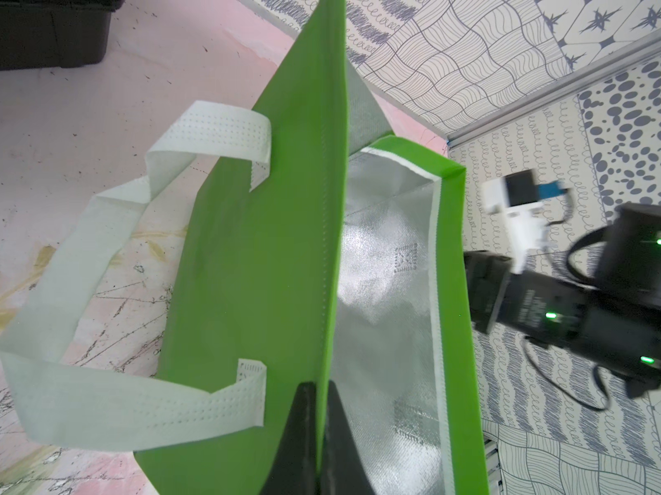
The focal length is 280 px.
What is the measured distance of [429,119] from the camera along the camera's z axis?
750mm

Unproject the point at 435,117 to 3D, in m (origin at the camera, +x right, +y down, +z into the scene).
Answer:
(0.272, -0.319, 0.738)

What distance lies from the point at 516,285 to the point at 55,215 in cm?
42.6

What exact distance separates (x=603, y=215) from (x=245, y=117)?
28.88 inches

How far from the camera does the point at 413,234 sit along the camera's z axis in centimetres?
23.1

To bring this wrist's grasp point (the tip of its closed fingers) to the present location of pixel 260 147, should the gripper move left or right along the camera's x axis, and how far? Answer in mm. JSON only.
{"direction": "left", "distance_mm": 29}

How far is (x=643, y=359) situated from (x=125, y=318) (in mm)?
432

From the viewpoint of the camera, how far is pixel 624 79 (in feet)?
1.90

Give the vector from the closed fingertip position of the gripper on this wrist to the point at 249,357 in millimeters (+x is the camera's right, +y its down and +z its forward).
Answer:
(-30, -3, 24)

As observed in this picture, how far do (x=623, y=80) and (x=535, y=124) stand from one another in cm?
14.8

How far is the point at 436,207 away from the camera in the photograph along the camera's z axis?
227mm

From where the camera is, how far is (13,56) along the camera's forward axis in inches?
8.46

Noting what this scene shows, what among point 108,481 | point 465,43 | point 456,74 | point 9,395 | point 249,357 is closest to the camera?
point 249,357

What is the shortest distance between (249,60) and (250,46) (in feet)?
0.08

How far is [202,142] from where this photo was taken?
12.4cm

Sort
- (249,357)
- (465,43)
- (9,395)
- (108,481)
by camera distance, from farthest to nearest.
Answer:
(465,43)
(108,481)
(9,395)
(249,357)

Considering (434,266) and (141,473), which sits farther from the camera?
(141,473)

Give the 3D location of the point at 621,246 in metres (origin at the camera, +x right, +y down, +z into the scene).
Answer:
(0.216, -0.001, 0.220)

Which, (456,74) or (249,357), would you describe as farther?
(456,74)

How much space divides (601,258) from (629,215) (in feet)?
0.12

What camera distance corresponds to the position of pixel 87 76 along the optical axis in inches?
10.56

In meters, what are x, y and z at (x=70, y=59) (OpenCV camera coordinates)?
(-0.250, -0.170, 0.249)

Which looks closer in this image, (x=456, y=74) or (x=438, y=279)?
(x=438, y=279)

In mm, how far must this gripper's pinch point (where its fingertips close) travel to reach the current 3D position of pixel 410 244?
161

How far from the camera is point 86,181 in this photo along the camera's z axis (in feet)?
0.84

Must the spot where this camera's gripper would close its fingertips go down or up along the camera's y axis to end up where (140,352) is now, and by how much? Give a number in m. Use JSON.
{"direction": "down", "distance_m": 0.049}

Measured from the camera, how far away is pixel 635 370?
0.734 ft
